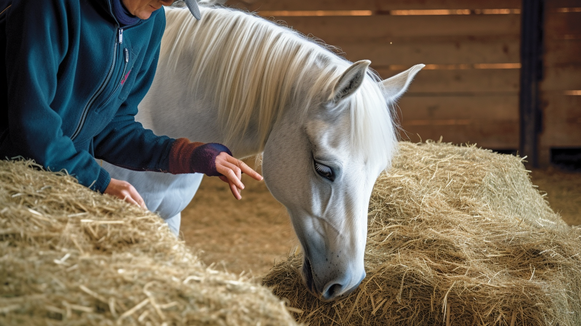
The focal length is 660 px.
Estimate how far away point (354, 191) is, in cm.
183.5
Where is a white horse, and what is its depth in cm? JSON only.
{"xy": [279, 124], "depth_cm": 196.9}
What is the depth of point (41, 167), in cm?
151.4
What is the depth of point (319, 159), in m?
1.837
